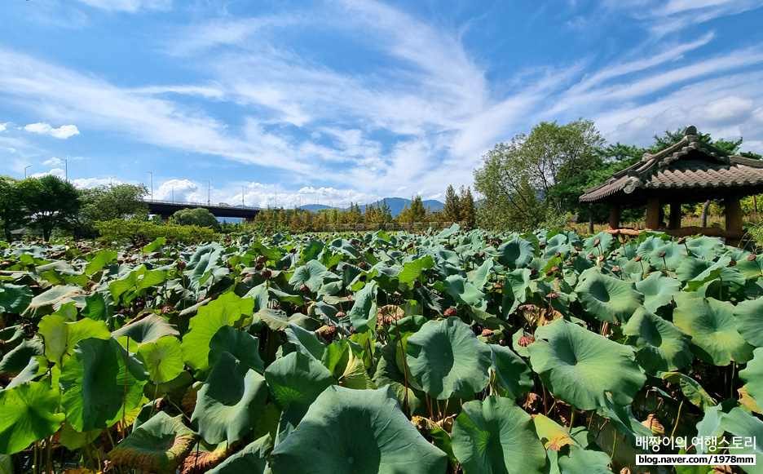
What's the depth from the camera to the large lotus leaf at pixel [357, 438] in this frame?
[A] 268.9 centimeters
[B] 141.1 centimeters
B
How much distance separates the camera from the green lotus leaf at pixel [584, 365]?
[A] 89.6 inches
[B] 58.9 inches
B
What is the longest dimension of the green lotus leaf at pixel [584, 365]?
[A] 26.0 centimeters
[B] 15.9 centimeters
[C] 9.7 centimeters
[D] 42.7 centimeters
D
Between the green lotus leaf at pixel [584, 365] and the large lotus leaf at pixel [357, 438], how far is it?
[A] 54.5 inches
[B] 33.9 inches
B
